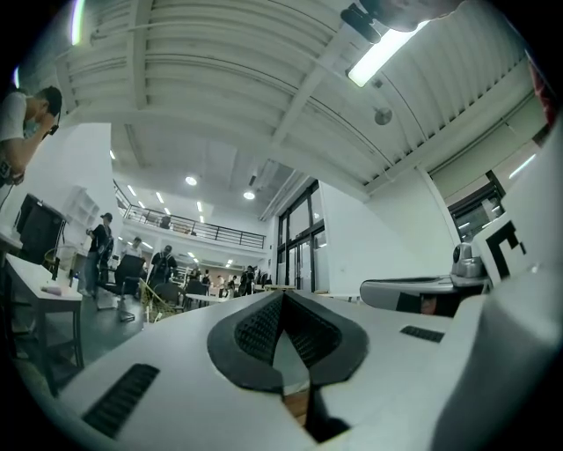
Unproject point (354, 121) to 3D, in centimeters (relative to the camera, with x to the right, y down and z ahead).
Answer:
(86.0, -124.1, 122.4)

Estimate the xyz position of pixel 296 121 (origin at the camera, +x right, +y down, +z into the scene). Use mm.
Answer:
(165, -1217, 1314)

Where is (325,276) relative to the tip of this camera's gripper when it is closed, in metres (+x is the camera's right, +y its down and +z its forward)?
(1.112, 1.301, 3.187)

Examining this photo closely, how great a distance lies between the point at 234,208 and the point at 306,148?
559.6cm

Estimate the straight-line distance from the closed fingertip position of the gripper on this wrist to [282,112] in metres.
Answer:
1.726

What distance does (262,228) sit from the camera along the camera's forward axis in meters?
7.014

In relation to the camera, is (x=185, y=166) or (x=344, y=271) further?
(x=185, y=166)

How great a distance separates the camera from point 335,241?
2.805 metres

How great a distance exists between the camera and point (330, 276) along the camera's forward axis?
8.836 ft

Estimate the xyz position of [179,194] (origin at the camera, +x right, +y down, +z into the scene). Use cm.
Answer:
(-496.6, -148.1, 532.3)

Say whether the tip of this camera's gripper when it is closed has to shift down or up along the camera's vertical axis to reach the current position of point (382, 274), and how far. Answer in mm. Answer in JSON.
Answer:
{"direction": "down", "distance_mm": 722}

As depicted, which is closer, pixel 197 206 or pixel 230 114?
pixel 230 114

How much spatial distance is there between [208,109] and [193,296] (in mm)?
2097

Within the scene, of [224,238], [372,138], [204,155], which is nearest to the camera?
[372,138]

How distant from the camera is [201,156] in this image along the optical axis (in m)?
4.367

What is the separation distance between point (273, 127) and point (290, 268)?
4.496m

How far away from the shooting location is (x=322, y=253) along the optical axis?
3.597 meters

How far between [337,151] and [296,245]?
3.593 meters

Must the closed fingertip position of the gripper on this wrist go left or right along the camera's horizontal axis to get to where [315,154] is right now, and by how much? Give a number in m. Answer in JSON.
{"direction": "right", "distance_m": 0.456}

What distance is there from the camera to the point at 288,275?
15.930 feet

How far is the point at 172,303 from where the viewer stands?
153.7 centimetres

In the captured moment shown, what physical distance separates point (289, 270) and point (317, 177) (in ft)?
12.764

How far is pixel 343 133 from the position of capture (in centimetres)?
139.6

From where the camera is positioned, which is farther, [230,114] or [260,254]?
[260,254]

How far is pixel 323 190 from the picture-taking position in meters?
3.538

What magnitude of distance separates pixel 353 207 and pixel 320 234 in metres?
1.500

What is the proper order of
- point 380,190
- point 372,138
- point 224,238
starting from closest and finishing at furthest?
point 372,138
point 380,190
point 224,238
